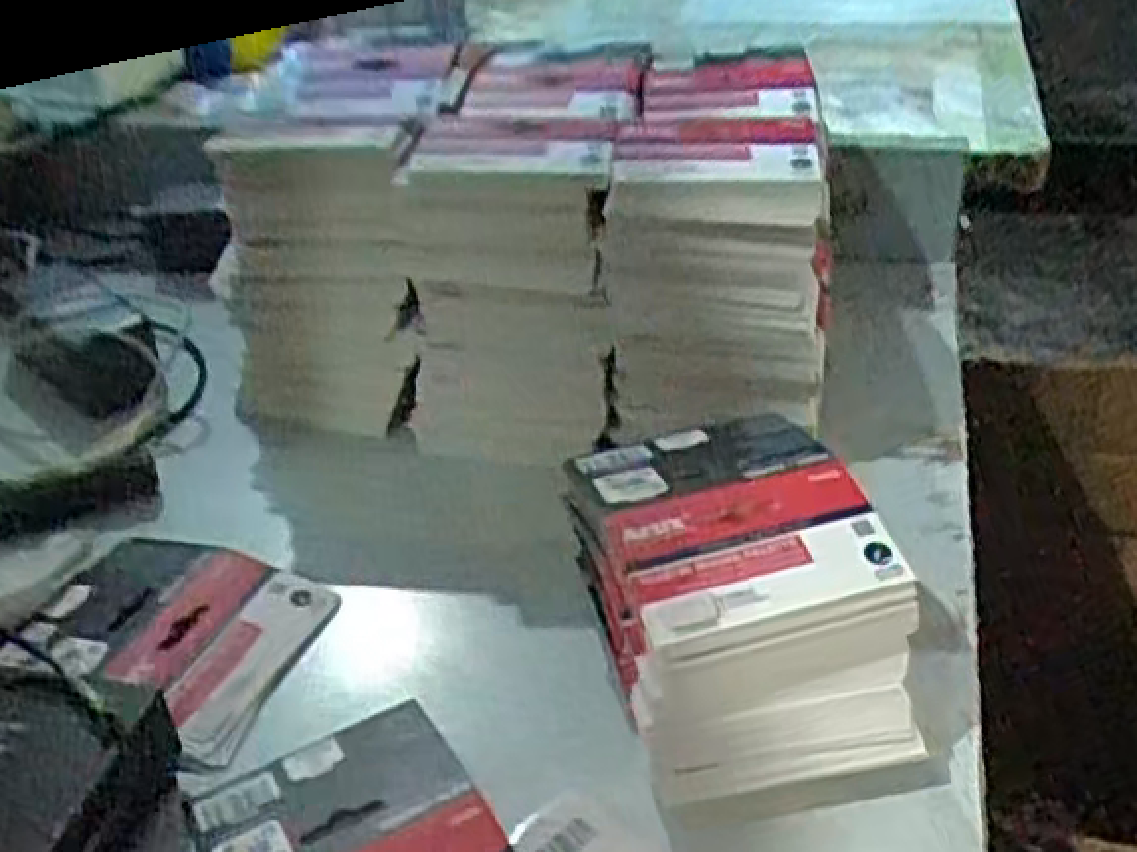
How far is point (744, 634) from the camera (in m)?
0.422
